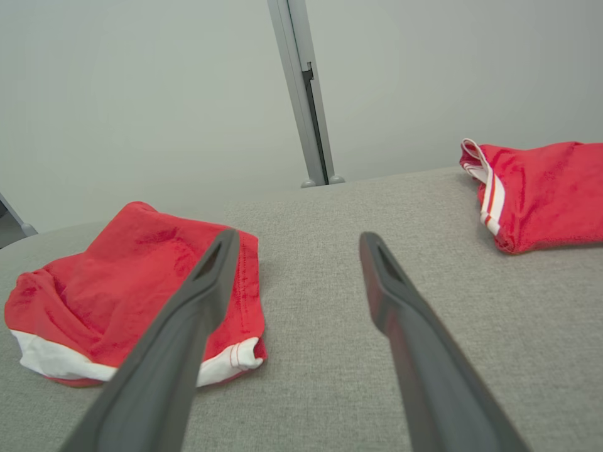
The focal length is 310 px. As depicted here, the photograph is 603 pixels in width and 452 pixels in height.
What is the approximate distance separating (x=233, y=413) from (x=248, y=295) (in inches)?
3.82

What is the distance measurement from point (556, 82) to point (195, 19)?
72.0cm

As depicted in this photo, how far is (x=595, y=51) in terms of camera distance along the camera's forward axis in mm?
534

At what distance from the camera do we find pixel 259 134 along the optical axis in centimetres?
71.4

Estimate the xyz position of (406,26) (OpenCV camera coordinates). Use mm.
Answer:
(197, -374, 562)

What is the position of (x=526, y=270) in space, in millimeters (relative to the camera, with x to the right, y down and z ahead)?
(182, 36, 246)

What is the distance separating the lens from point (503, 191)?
0.957ft

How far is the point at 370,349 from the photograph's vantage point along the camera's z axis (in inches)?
8.59

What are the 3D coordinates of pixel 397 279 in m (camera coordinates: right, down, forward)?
(0.028, 0.015, 0.090)

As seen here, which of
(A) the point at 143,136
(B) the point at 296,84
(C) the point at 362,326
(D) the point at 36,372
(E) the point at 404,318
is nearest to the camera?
(E) the point at 404,318

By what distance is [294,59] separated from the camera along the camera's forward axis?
622 millimetres

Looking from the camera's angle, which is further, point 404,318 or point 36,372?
point 36,372

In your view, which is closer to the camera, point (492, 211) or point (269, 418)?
point (269, 418)

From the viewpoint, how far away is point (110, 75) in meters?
0.683

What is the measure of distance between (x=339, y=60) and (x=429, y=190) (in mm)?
378

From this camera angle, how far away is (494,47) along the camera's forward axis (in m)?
0.559

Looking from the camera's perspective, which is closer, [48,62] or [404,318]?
[404,318]

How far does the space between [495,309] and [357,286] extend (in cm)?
10.5

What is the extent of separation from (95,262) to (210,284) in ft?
0.863

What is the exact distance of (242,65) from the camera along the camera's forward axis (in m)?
0.639

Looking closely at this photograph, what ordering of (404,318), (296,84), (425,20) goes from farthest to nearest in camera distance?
(296,84)
(425,20)
(404,318)

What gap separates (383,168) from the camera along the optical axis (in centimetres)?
72.5

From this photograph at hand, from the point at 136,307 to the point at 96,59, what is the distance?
0.688m
